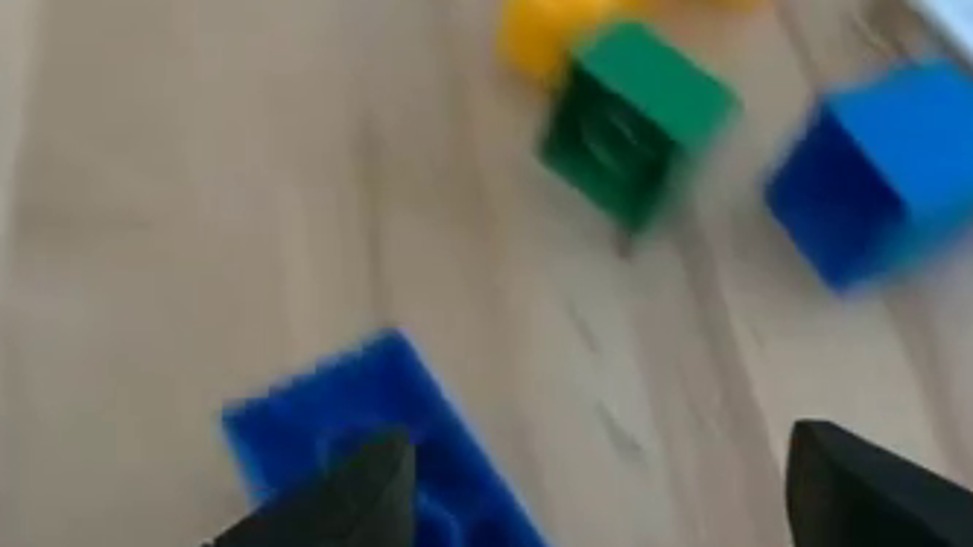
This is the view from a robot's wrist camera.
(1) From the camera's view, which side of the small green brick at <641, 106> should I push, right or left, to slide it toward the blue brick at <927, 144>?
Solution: Left.
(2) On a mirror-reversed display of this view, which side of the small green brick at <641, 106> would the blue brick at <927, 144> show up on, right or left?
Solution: Left.
